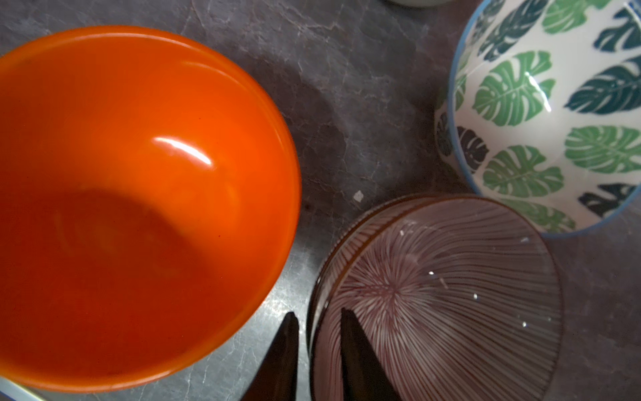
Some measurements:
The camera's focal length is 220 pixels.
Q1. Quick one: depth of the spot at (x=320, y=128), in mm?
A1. ~151 mm

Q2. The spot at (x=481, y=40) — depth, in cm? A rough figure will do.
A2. ~13 cm

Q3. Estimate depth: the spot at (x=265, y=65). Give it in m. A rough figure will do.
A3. ~0.14 m

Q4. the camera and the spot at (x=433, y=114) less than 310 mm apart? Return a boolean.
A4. true

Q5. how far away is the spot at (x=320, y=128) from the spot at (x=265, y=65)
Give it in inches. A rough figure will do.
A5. ~2 in

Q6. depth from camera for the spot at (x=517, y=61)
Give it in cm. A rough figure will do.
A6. ~15 cm

